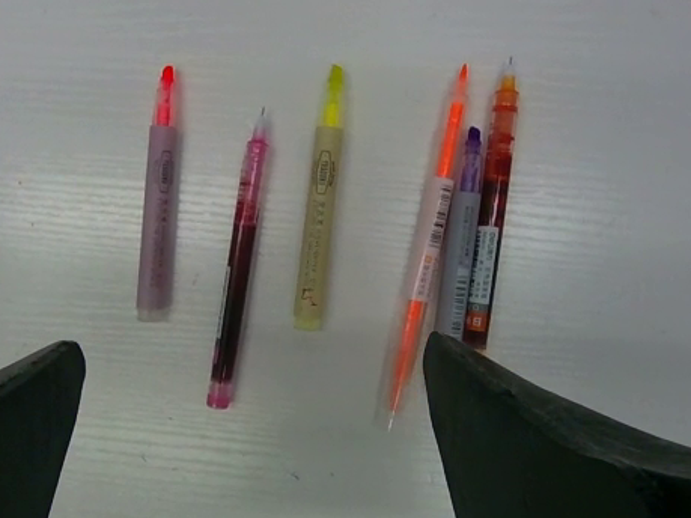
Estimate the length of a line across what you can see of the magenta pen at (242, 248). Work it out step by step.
Actual size ≈ 12.5 cm
Opposite edges: (218, 409), (264, 108)
Size in pixels = √((264 - 218)² + (409 - 108)²) = 304 px
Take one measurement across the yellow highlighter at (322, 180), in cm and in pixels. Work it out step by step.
Actual size ≈ 10.6 cm
Opposite edges: (307, 330), (335, 65)
Size in pixels = √((335 - 307)² + (330 - 65)²) = 266 px
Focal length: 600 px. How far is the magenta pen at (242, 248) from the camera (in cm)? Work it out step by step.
Depth = focal length · actual size / size in pixels = 600 · 12.5 / 304 = 24.7 cm
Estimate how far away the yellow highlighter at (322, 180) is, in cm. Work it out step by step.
Depth = focal length · actual size / size in pixels = 600 · 10.6 / 266 = 23.9 cm
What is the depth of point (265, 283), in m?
0.245
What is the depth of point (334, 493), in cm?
24.4
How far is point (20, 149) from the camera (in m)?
0.258
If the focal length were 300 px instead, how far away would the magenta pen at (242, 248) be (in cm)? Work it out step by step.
Depth = focal length · actual size / size in pixels = 300 · 12.5 / 304 = 12.3 cm
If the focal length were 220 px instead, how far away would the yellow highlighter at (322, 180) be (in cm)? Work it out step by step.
Depth = focal length · actual size / size in pixels = 220 · 10.6 / 266 = 8.8 cm
